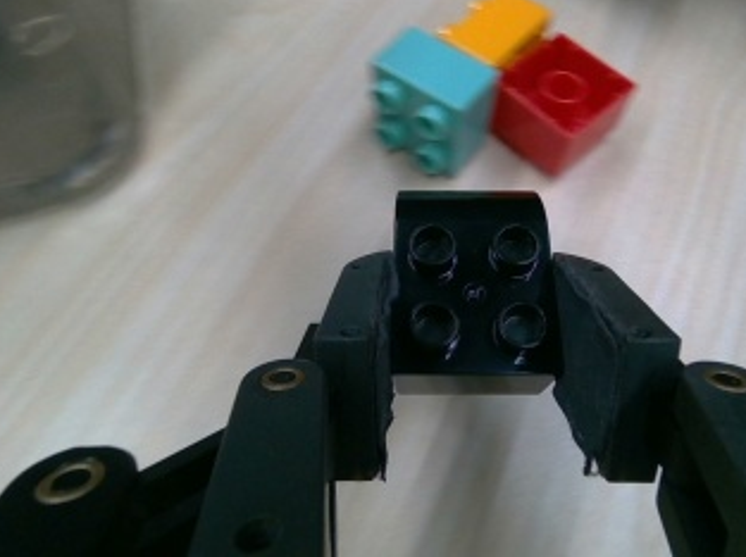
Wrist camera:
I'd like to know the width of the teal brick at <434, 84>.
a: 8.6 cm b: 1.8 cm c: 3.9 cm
c

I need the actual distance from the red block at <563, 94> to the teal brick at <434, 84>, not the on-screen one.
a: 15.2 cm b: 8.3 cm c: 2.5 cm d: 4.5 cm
d

